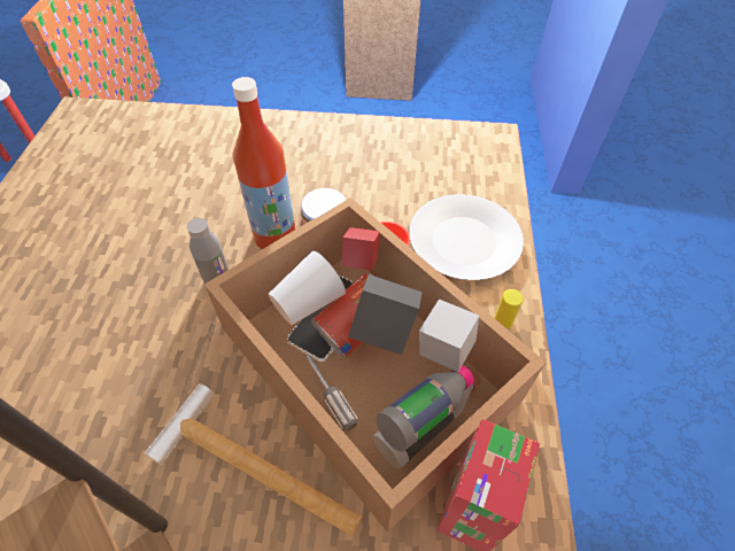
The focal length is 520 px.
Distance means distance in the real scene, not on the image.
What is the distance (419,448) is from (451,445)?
0.09m

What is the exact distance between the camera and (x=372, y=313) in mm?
651

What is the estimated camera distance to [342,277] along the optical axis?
0.85m

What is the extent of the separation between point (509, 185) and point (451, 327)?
465 mm

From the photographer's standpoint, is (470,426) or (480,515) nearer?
(480,515)

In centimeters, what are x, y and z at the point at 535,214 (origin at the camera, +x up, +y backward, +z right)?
(22.3, -187.8, 61.1)

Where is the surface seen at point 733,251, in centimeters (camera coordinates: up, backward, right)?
(8.1, -177.7, 125.8)

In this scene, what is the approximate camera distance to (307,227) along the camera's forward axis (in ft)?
2.53

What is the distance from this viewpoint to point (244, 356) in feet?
2.55

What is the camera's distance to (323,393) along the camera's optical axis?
0.74 metres

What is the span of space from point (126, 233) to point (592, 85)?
140.3 centimetres

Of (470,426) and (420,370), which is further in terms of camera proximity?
(420,370)

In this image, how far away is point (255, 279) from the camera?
0.76 meters

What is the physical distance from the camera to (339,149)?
1.06 m

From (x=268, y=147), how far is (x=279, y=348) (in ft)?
0.97

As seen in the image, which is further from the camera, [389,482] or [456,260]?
[456,260]

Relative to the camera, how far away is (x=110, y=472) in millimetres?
673
